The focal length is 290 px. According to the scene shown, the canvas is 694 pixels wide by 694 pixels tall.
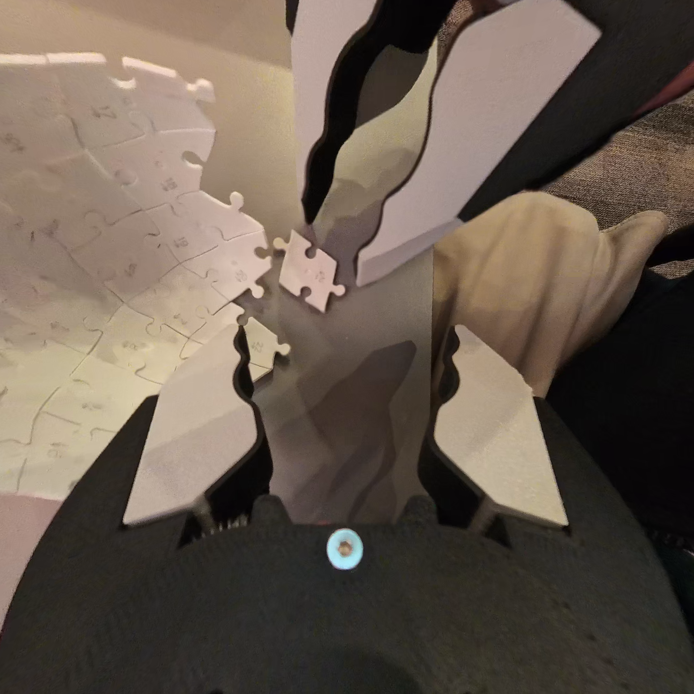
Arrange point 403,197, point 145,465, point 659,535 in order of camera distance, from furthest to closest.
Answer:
1. point 659,535
2. point 403,197
3. point 145,465

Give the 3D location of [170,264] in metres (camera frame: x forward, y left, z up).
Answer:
(0.122, 0.074, 0.035)

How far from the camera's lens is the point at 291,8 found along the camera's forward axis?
0.277ft

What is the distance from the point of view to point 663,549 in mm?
123

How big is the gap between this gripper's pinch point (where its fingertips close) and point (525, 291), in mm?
142

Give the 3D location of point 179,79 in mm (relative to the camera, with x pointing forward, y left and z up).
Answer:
(79, 46, 73)

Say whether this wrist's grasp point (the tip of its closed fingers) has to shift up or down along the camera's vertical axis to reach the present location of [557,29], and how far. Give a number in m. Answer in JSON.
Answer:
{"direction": "up", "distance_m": 0.049}

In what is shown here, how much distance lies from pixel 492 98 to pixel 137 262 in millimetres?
127

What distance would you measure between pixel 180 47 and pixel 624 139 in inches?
60.21

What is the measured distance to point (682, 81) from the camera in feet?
0.22

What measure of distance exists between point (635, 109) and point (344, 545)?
0.10 metres

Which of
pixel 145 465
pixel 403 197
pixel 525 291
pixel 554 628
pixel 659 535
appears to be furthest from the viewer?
pixel 525 291

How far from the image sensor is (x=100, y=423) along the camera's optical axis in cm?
10.7

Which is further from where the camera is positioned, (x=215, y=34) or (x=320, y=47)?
(x=215, y=34)

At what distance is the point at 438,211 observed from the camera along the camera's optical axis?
0.09 meters

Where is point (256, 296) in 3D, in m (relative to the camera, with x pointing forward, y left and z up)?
(0.139, 0.043, 0.024)

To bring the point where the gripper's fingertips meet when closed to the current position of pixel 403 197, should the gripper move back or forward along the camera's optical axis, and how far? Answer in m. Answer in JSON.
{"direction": "back", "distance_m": 0.050}

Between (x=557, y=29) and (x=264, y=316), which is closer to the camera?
(x=557, y=29)

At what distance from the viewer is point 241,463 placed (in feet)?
0.22

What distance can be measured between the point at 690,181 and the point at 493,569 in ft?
5.80

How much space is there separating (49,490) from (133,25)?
0.648 feet

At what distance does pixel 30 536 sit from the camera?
4.97 inches

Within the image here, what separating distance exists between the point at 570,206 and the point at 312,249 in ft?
0.71

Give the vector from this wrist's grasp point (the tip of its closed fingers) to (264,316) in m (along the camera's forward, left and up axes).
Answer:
(0.002, 0.042, 0.005)

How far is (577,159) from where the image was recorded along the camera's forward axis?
6.5cm

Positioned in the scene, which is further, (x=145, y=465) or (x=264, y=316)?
(x=264, y=316)

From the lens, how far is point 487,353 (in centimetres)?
10.3
